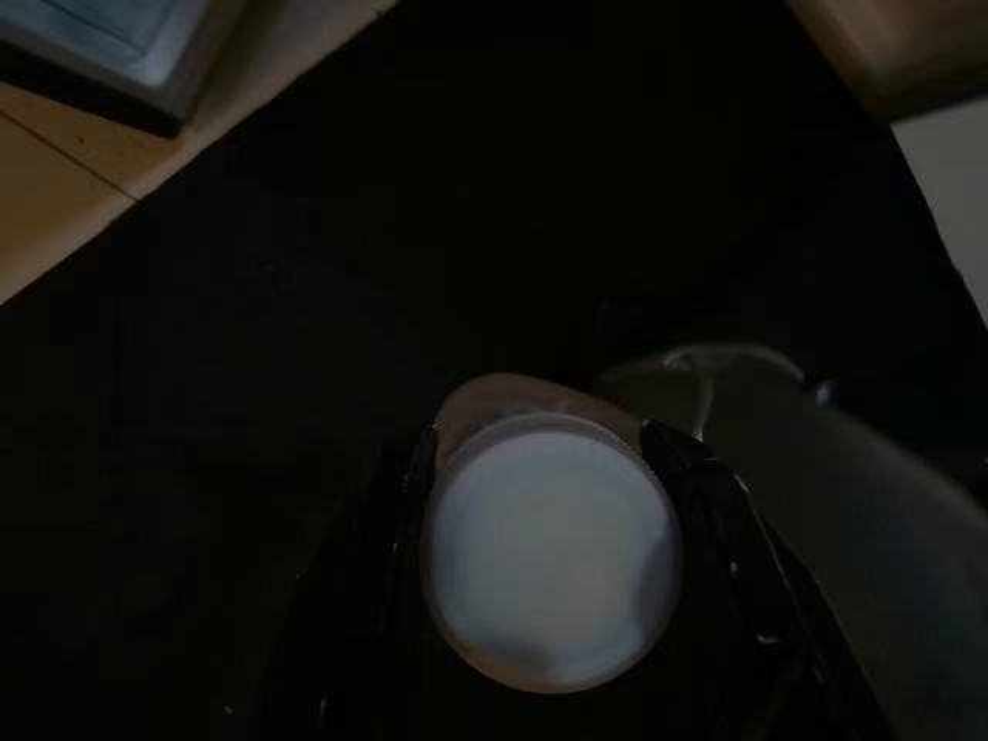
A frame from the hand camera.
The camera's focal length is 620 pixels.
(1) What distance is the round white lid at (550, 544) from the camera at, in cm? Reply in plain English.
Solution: Seen from the camera, the round white lid at (550, 544) lies at a depth of 8.6 cm.
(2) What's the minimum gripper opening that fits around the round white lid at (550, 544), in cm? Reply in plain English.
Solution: A grasp on the round white lid at (550, 544) requires a jaw opening of about 3.5 cm.
